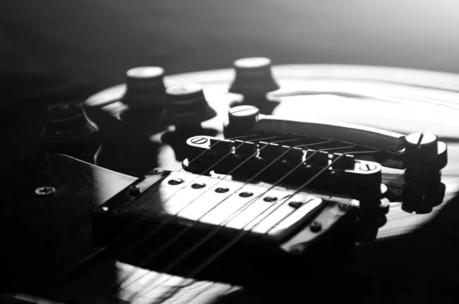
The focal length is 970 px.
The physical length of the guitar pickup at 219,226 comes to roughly 89 mm.
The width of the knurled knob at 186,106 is 21 mm.
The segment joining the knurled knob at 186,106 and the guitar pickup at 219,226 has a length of 152 mm.
